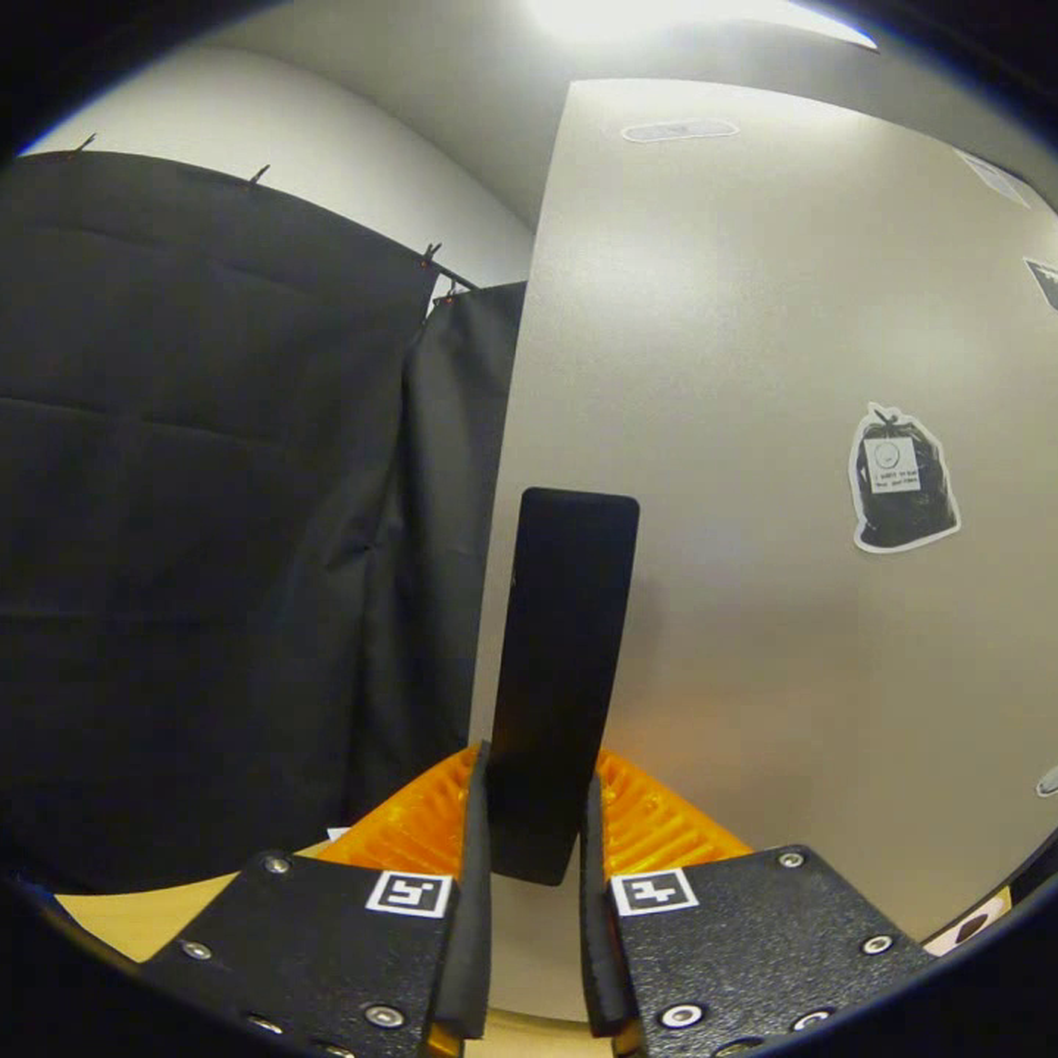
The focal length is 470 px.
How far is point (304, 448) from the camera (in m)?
0.837
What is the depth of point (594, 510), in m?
0.114
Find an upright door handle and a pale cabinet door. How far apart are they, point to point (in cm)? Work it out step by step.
Upright door handle: at (559, 676), depth ≈ 11.3 cm
Pale cabinet door: at (838, 485), depth ≈ 12.7 cm
Offset in the image plane ≈ 10.9 cm
Depth offset = 12.7 − 11.3 = 1.4 cm
Distance = √(offset in the image plane² + depth offset²) = √(10.9² + 1.4²) = 11.0 cm
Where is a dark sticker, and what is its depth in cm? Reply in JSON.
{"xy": [901, 479], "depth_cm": 11.8}
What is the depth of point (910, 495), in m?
0.117
